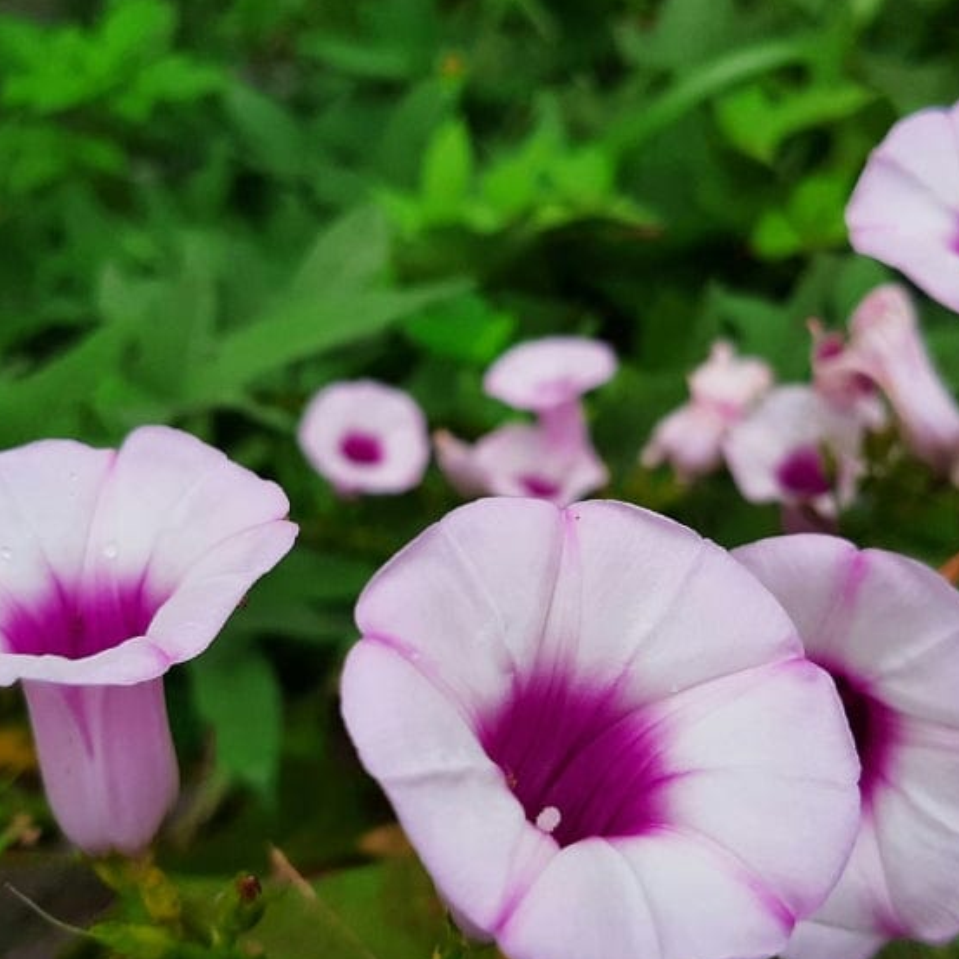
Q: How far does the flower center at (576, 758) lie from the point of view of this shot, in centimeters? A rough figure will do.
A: Somewhere near 18 cm.
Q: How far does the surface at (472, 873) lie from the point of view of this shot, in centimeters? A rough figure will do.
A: Somewhere near 16 cm.
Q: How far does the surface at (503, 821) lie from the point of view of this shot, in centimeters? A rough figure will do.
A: Somewhere near 17 cm.
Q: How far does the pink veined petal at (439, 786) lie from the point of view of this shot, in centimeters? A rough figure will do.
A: Somewhere near 16 cm.
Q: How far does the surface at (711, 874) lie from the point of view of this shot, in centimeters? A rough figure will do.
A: Somewhere near 17 cm.
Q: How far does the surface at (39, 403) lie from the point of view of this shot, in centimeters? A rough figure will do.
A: Somewhere near 31 cm.
